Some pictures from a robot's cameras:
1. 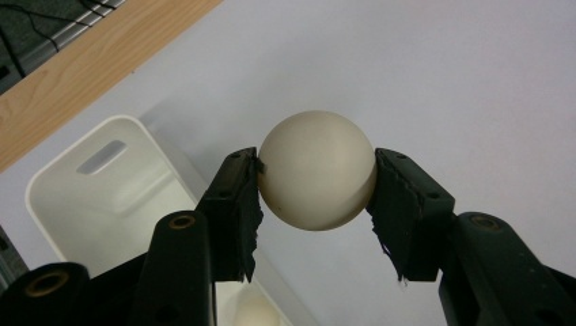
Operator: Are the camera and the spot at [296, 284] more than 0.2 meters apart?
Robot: yes
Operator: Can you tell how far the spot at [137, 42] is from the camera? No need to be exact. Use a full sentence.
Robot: As far as I can tell, the spot at [137, 42] is 0.35 meters from the camera.
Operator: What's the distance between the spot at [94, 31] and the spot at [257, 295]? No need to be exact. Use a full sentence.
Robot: Between the spot at [94, 31] and the spot at [257, 295], the distance is 0.36 meters.
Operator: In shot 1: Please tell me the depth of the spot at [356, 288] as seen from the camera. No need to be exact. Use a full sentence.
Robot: The spot at [356, 288] is at a depth of 0.27 meters.
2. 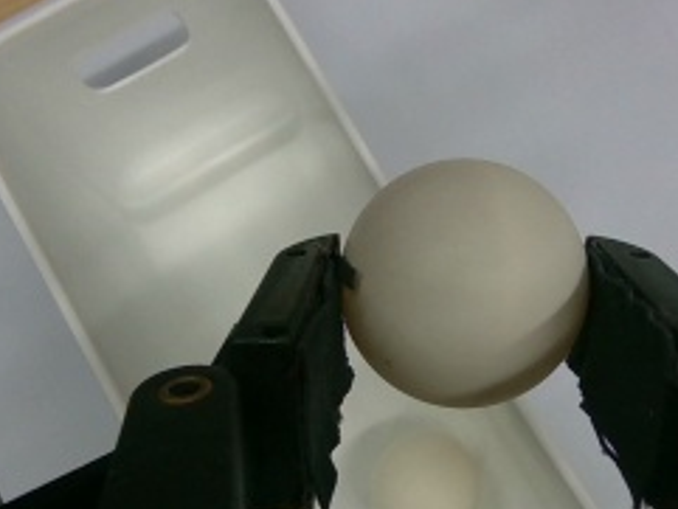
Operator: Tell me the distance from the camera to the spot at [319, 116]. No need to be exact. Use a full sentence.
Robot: The distance from the camera to the spot at [319, 116] is 0.28 meters.
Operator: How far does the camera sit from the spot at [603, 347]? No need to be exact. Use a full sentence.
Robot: Along the camera's viewing axis, the spot at [603, 347] is 0.09 meters out.
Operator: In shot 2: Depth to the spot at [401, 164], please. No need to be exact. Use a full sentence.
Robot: Along the camera's viewing axis, the spot at [401, 164] is 0.27 meters out.
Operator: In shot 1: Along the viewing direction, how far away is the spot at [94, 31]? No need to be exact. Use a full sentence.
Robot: The camera is separated from the spot at [94, 31] by 0.36 meters.
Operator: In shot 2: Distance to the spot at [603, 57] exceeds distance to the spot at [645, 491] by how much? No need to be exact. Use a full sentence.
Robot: The additional distance from the camera to the spot at [603, 57], beyond the spot at [645, 491], is 0.19 meters.
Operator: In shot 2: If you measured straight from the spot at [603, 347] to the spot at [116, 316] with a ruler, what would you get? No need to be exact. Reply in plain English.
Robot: Straight-line distance, the spot at [603, 347] to the spot at [116, 316]: 0.17 meters.
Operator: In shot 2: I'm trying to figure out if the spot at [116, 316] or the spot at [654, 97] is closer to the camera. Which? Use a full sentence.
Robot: The nearer to the camera, of the spot at [116, 316] and the spot at [654, 97], is the spot at [116, 316].
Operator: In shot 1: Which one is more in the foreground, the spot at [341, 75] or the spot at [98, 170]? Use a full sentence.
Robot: Looking at the spot at [341, 75] and the spot at [98, 170], what sits nearer the lens is the spot at [98, 170].
